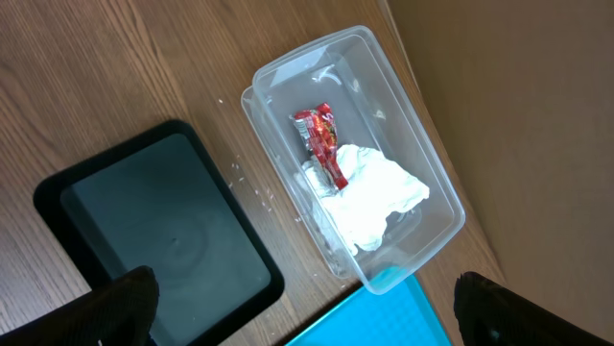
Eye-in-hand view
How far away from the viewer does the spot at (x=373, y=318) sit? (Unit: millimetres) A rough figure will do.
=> 497 mm
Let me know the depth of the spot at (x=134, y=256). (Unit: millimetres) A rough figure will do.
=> 392 mm
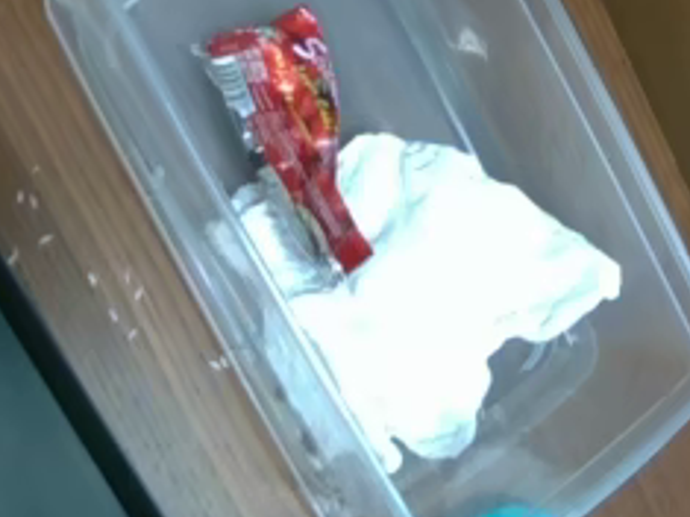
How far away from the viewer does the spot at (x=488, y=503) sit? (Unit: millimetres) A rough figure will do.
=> 512 mm
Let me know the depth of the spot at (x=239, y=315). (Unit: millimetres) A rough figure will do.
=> 469 mm
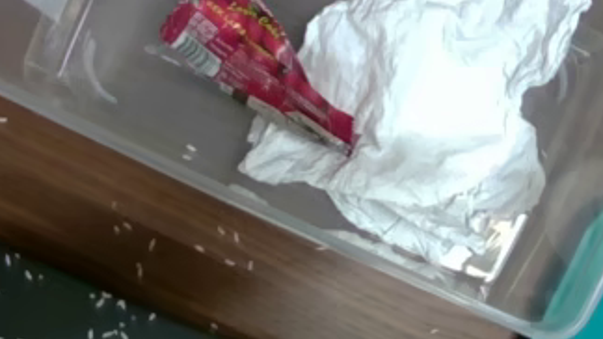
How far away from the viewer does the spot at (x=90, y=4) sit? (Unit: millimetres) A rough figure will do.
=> 369 mm
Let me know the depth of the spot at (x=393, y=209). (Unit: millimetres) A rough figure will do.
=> 341 mm
